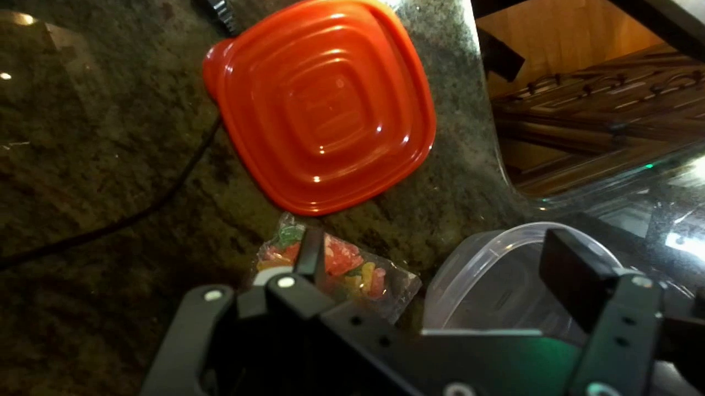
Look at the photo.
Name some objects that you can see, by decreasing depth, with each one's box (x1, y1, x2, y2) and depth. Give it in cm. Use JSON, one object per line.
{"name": "clear plastic container", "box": [423, 222, 622, 343], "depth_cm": 37.7}
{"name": "gummy candy bag", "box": [256, 212, 421, 323], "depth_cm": 35.1}
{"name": "red plastic lid", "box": [204, 0, 436, 215], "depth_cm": 31.9}

